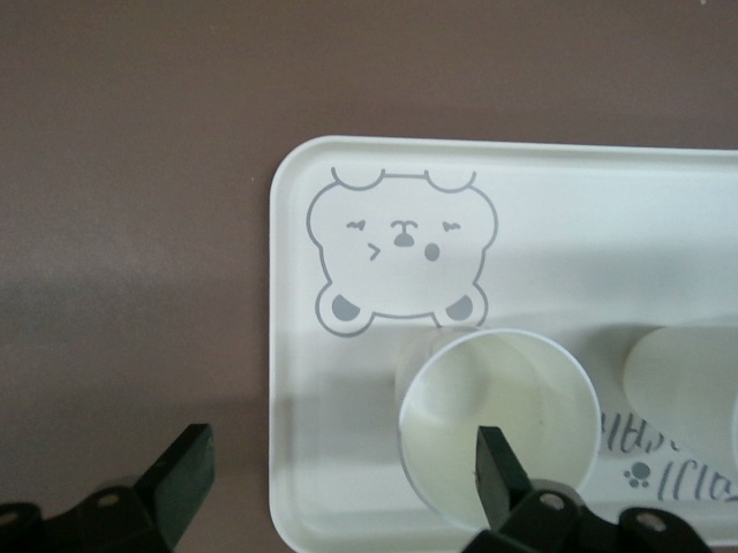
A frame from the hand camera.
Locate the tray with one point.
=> [554, 207]
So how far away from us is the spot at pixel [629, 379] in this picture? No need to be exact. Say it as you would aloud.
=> Two hundred forty-seven millimetres
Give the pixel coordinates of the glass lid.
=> Not visible
